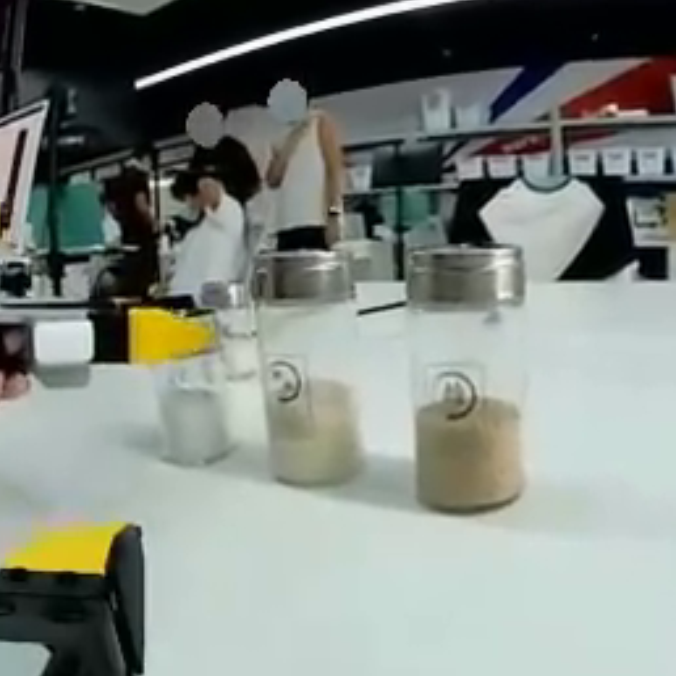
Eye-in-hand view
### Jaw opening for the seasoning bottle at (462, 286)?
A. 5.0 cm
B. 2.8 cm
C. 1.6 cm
A

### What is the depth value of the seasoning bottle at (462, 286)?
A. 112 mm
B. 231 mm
B

